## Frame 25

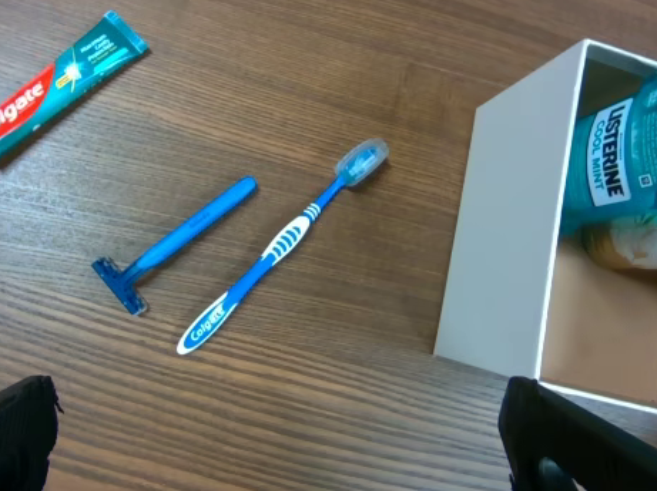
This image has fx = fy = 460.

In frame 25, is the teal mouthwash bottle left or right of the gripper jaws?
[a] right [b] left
a
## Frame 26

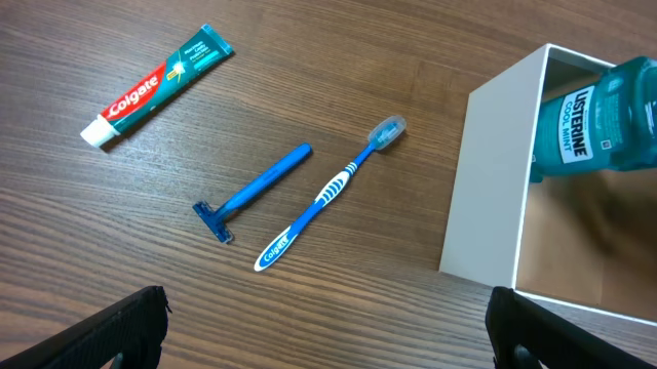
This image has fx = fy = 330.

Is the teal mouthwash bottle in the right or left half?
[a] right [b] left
a
